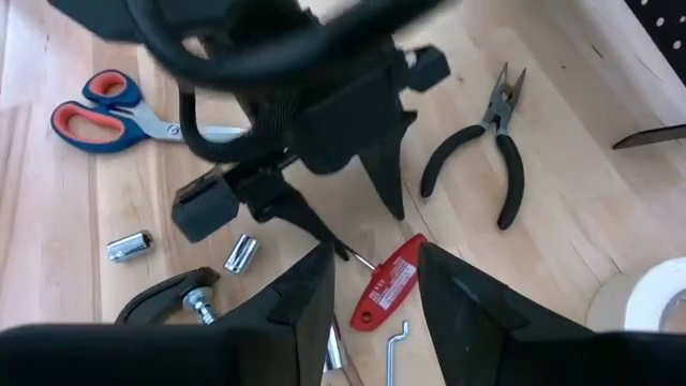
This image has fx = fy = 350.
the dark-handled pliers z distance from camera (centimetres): 30
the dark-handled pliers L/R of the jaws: right
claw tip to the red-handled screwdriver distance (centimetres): 13
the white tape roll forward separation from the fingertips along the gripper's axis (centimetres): 7
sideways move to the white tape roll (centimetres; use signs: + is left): -15
